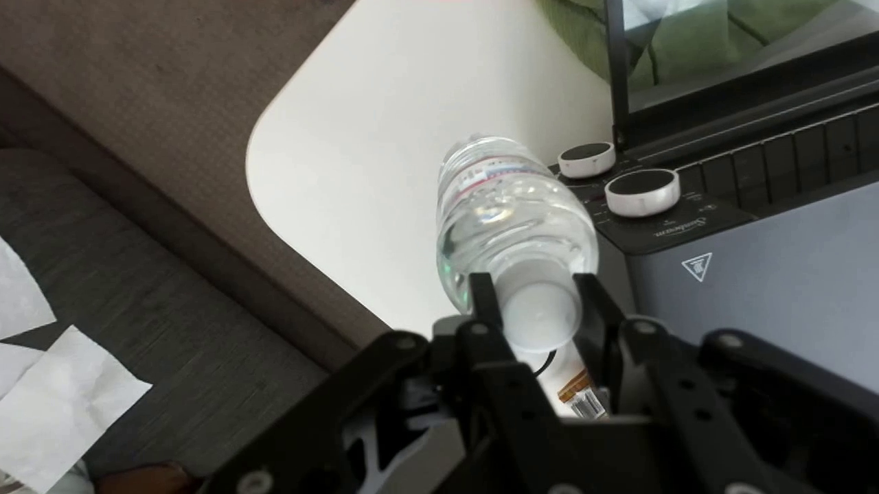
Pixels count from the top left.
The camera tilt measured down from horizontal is 73°.
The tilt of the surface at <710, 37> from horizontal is 18°.
